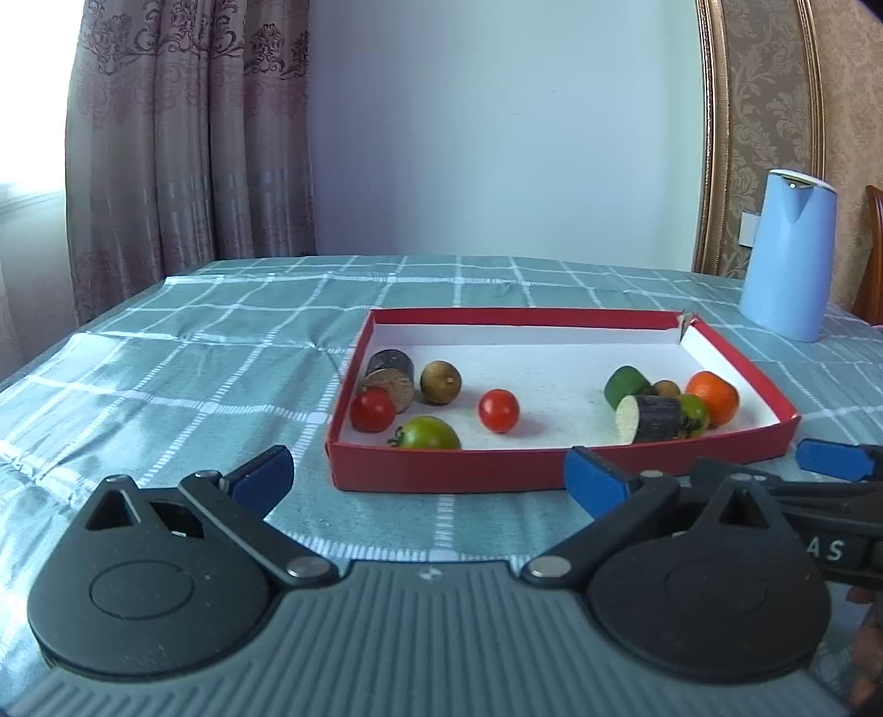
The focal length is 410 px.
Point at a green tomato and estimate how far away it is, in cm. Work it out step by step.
Position in the image: (424, 432)
Edges: (395, 432), (455, 432)
Apparent size = 455 - 395 = 60 px
True size ~ 3.2 cm
Distance = focal length * true size / apparent size = 410 * 3.2 / 60 = 21.9 cm
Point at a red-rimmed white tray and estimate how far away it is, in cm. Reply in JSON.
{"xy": [556, 359], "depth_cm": 34.4}
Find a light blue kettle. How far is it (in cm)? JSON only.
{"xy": [774, 299], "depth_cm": 42.3}
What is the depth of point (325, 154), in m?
1.239
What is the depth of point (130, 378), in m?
0.304
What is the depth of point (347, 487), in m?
0.206
